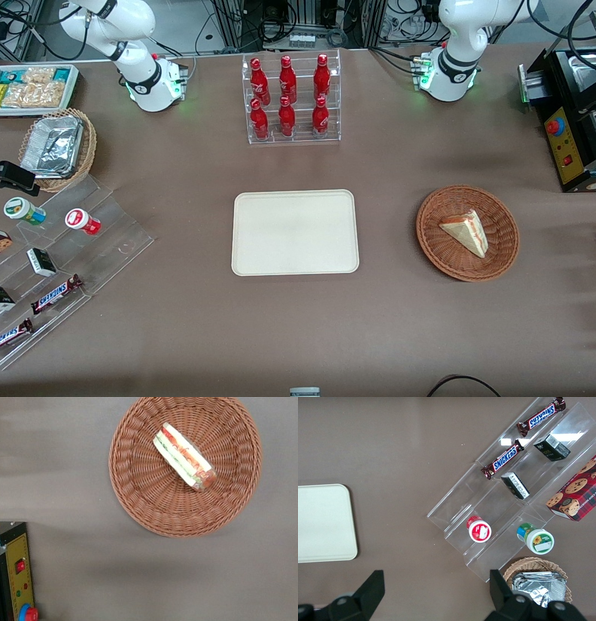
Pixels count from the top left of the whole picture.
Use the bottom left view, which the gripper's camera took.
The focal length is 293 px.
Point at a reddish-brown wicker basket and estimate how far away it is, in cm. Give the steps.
Position in the image: (141, 496)
Edges: (108, 458), (261, 458)
Apparent size = 261 - 108 = 153 px
Physical size ~ 29.3 cm
Distance = focal length * physical size / apparent size = 293 * 29.3 / 153 = 56.1 cm
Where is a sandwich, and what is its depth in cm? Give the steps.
Position in the image: (183, 457)
Edges: (172, 467), (194, 447)
Apparent size = sqrt((194 - 172)**2 + (467 - 447)**2) = 30 px
Physical size ~ 5.1 cm
Distance = focal length * physical size / apparent size = 293 * 5.1 / 30 = 49.8 cm
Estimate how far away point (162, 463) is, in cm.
60.6
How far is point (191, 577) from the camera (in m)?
0.685
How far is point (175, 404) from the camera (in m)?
0.566
